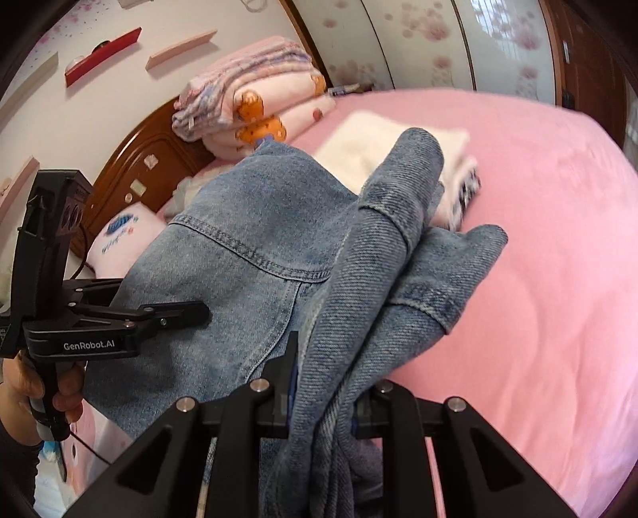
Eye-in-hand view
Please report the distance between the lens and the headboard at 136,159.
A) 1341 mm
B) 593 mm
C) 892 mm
C)
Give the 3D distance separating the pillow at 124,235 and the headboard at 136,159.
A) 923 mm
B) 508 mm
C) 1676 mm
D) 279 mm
B)
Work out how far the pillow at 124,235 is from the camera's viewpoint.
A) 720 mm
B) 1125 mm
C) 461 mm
A)
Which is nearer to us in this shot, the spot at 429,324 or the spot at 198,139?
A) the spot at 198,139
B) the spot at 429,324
B)
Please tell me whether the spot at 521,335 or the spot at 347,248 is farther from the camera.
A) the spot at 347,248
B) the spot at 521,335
B)
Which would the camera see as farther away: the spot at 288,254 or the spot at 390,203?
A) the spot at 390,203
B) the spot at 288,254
B)
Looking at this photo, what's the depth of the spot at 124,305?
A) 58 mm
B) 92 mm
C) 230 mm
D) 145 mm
D)
